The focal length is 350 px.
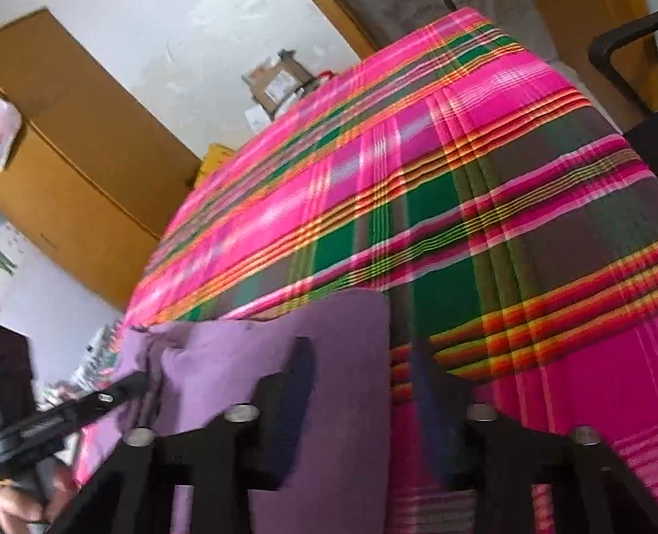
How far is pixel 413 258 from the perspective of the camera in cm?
19.1

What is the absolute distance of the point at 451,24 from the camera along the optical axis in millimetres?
400

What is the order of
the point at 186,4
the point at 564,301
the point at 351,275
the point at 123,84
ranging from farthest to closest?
the point at 123,84 → the point at 186,4 → the point at 351,275 → the point at 564,301

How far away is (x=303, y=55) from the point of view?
3.972 ft

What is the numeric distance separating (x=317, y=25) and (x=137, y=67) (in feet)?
2.831

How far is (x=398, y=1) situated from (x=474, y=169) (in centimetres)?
151.3

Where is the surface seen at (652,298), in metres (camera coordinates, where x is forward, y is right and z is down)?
(0.091, 0.121, 0.014)

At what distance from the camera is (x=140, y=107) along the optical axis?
55.16 inches

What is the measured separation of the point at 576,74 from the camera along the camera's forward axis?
1.073 meters

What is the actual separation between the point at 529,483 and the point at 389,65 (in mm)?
500

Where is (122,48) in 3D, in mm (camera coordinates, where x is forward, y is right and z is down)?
(1186, -995, -989)

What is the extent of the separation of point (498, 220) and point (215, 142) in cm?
164.5

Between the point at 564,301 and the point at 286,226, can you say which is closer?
the point at 564,301

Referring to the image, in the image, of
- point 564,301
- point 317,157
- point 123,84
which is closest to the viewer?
point 564,301

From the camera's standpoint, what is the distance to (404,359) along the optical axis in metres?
0.156

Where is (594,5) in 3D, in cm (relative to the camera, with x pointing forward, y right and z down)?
(51.9, 66.9, -68.7)

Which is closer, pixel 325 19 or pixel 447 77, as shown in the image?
pixel 447 77

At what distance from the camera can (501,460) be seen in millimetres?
58

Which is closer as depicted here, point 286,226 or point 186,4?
point 286,226

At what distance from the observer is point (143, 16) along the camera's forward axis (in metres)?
1.077

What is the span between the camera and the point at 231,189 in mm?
547

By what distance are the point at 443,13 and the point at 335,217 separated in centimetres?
153.4

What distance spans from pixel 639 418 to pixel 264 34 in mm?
1494
